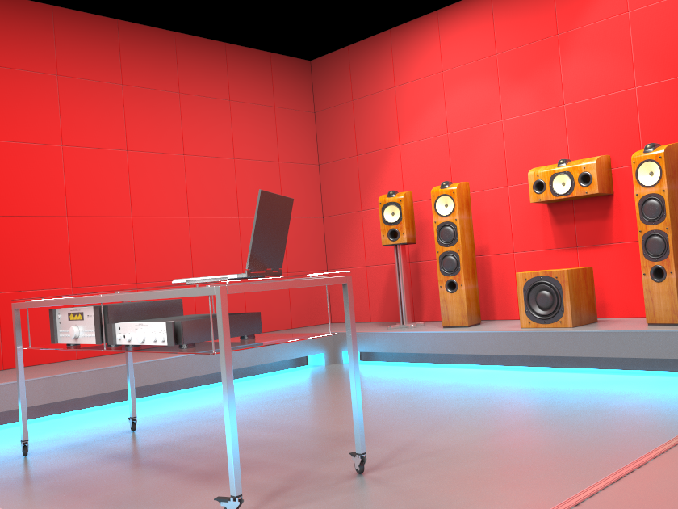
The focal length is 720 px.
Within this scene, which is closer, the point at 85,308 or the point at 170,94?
the point at 85,308

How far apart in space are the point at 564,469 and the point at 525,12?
12.7ft

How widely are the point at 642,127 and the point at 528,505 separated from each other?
134 inches

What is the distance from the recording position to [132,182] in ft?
17.6

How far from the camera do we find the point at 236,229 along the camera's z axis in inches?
238

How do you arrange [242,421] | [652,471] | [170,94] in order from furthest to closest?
[170,94] > [242,421] > [652,471]

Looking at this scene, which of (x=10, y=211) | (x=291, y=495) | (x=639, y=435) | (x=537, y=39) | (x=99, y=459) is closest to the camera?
(x=291, y=495)

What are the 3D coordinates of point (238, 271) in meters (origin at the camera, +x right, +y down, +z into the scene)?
(-0.85, 0.14, 6.02)

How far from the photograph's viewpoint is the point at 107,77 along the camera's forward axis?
5.30m

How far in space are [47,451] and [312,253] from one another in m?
3.71

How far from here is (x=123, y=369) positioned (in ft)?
14.2

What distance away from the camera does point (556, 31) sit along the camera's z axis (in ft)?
16.6

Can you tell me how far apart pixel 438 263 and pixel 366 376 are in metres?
0.98

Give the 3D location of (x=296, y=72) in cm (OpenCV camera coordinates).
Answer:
(-40, -170, 668)

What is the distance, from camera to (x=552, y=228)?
5.13 m

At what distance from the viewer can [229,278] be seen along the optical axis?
2327 millimetres

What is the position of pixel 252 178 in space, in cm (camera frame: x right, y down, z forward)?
(-75, -65, 620)

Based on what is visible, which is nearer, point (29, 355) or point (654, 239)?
point (654, 239)

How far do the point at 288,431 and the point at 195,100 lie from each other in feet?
11.4

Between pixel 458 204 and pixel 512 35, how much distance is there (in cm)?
135

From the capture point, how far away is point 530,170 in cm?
501

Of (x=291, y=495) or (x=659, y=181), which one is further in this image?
(x=659, y=181)

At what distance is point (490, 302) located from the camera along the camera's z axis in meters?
5.51
